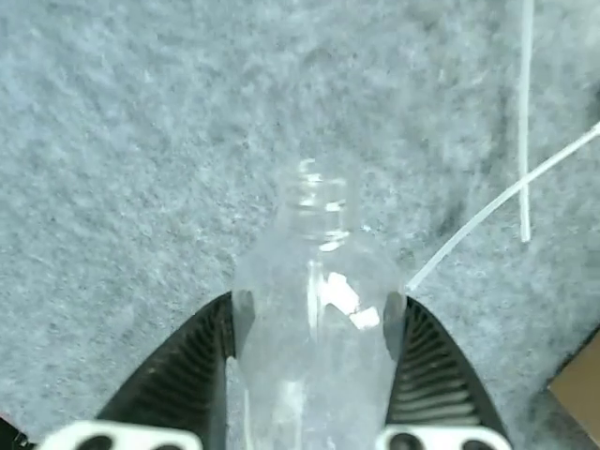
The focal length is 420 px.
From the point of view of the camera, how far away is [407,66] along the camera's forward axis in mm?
155

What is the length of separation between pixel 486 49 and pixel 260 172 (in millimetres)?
95

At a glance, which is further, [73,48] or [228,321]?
[73,48]

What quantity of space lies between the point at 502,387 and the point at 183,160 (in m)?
0.176

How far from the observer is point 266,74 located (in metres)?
0.154

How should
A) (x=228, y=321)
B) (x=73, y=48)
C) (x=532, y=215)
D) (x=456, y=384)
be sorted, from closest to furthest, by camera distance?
(x=456, y=384) → (x=228, y=321) → (x=73, y=48) → (x=532, y=215)

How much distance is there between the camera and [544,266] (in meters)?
0.182

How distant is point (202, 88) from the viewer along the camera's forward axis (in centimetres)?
15.5

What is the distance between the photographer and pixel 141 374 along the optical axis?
0.087 m

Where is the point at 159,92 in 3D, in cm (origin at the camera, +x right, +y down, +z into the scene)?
(-5.5, -4.9, 15.5)

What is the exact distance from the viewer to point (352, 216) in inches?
6.56

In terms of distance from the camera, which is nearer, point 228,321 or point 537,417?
point 228,321

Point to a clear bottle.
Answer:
(316,253)

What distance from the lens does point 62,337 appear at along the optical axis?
0.602 feet

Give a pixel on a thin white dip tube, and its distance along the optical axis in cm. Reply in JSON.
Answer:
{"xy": [524, 123], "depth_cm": 16.1}

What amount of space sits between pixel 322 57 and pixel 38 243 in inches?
5.23

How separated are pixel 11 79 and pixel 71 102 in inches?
0.86

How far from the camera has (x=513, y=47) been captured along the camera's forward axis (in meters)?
0.154

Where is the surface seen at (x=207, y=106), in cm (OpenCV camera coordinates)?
(-3.8, -4.4, 15.7)
